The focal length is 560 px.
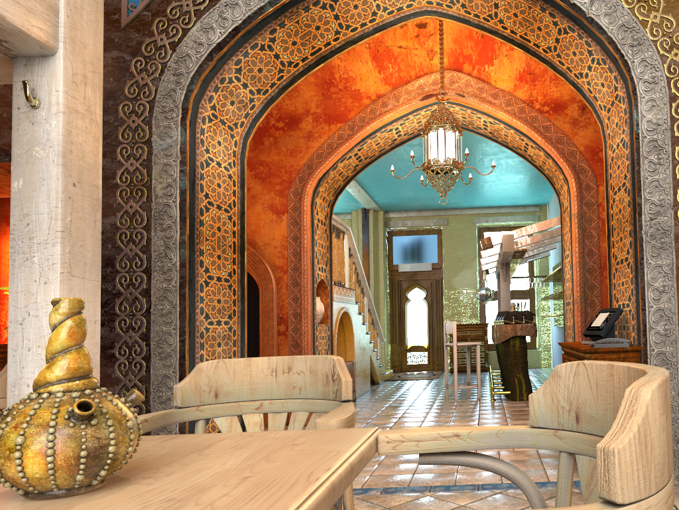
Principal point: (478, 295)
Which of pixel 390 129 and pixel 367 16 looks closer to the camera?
pixel 367 16

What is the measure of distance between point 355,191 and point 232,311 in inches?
318

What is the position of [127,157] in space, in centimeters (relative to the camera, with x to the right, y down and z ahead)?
(-281, -111, 453)

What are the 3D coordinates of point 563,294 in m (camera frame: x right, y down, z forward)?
(1.35, -0.02, 8.61)

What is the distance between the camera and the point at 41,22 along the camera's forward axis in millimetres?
2291

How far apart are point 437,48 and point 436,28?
0.26 m

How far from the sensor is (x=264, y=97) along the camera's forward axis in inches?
216

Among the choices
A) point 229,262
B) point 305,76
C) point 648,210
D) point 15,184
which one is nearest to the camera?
point 15,184

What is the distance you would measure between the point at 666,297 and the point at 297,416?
10.0 feet

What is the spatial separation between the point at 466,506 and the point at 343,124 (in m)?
5.71

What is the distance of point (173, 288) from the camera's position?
14.3 ft

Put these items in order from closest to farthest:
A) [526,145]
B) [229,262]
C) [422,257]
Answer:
[229,262] → [526,145] → [422,257]

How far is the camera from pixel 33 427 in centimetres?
90

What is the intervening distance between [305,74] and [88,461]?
5453 millimetres

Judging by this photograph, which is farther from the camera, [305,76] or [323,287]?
[323,287]

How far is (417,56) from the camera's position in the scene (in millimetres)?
7508

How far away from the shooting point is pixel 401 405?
912cm

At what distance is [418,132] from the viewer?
8723mm

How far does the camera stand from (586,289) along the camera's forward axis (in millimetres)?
7593

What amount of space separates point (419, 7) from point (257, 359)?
4.53 m

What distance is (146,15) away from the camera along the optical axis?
15.1ft

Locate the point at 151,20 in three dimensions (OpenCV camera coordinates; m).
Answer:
(-2.67, -2.23, 4.59)

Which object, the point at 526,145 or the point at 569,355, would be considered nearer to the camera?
the point at 569,355
